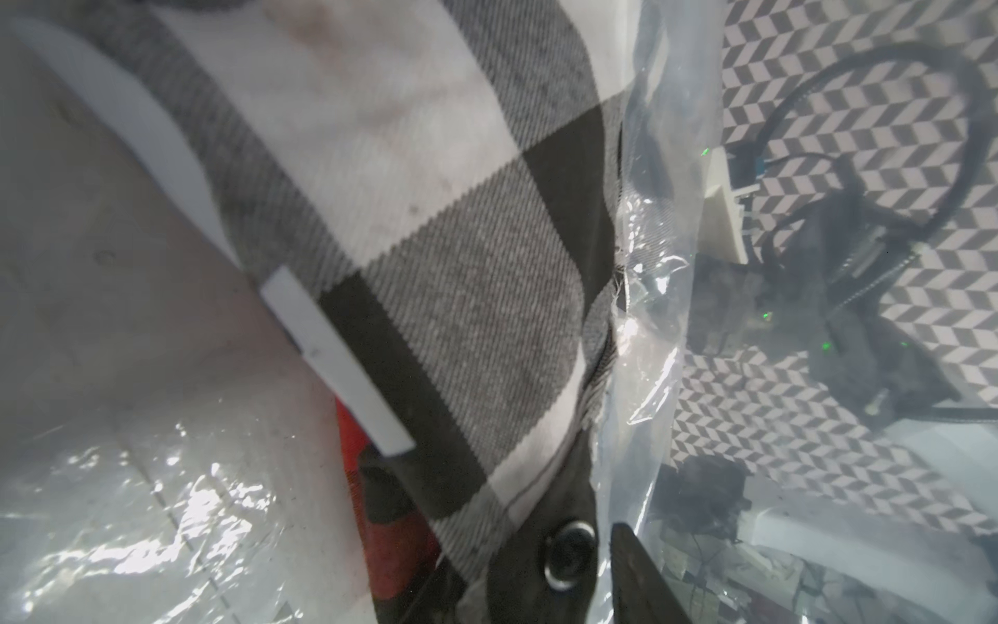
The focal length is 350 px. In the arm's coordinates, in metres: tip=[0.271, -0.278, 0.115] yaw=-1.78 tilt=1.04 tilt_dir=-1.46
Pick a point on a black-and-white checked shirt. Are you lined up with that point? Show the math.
Black-and-white checked shirt: pixel (432, 242)
Going straight down, the gripper lands at: (510, 516)
Offset right in the image ≈ -0.027 m
Offset up in the image ≈ 0.068 m
Image right, in the arm's axes = (cos(yaw), sin(yaw)) = (cos(-1.78), sin(-1.78)) = (-0.208, -0.978)
Image up, in the arm's axes = (-sin(yaw), cos(yaw)) = (0.978, -0.208)
Move = offset right × image right + offset up × image up = -0.027 × (-0.208, -0.978) + 0.068 × (0.978, -0.208) = (0.072, 0.012) m
New position = tip + move = (0.271, -0.278) + (0.072, 0.012) = (0.343, -0.266) m
Length of the move = √(0.072² + 0.012²) = 0.073 m
Lined up (within 0.02 m)? 0.073 ≥ 0.02, so no
